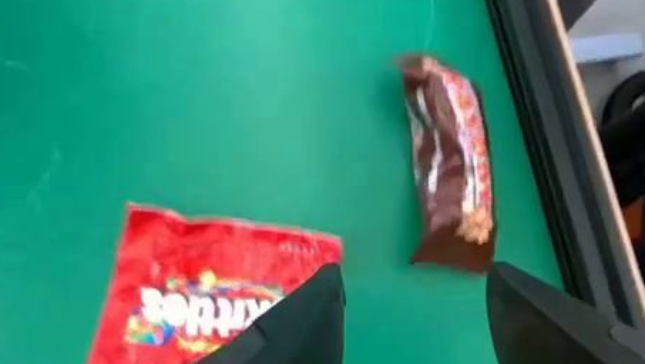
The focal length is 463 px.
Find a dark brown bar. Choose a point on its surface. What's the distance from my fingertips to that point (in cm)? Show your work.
Where the fingertips would meet: pixel (411, 290), depth ≈ 10.9 cm
Dark brown bar: pixel (447, 165), depth ≈ 17.3 cm
Ahead = object depth - fingertip depth = 17.3 - 10.9 = 6.4 cm
Right of the fingertips ≈ 2.0 cm
Down from the fingertips ≈ -3.6 cm
Distance = sqrt(ahead^2 + right^2 + down^2) = sqrt(6.4^2 + 2.0^2 + (-3.6)^2) = 7.6 cm
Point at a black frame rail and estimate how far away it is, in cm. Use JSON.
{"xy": [540, 172], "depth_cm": 20.2}
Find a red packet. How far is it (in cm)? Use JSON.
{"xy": [205, 307], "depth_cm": 17.2}
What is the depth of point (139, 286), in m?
0.172
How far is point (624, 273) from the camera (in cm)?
18.6
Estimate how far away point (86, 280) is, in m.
0.172
